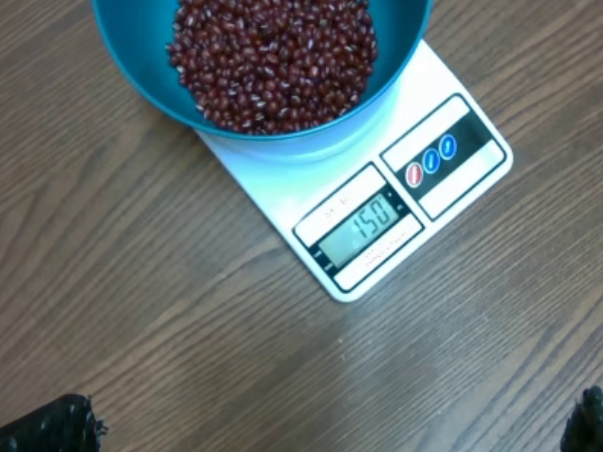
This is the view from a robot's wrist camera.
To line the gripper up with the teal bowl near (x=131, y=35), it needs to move eleven centimetres left.
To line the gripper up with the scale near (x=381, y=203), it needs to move three centimetres right.
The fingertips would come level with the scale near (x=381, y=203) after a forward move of twenty-three centimetres.
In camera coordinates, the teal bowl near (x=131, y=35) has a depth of twenty-six centimetres.
